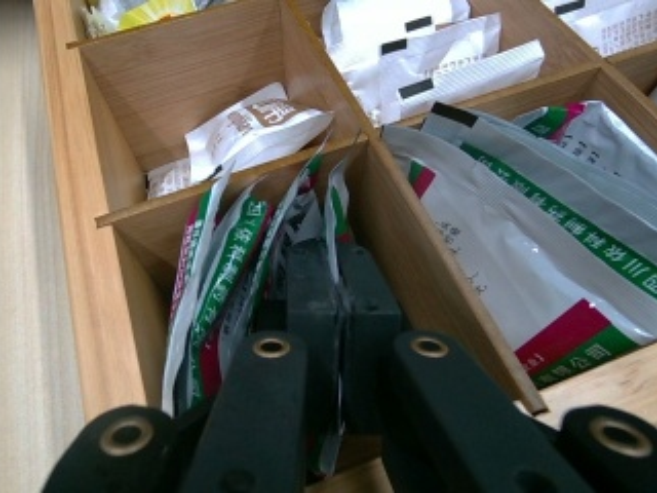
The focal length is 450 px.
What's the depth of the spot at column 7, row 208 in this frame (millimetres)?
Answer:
It's 188 mm away.
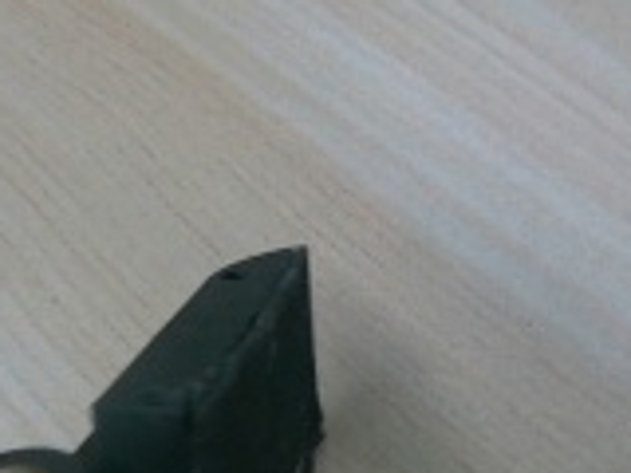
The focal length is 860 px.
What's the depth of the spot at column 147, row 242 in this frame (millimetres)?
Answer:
It's 129 mm away.
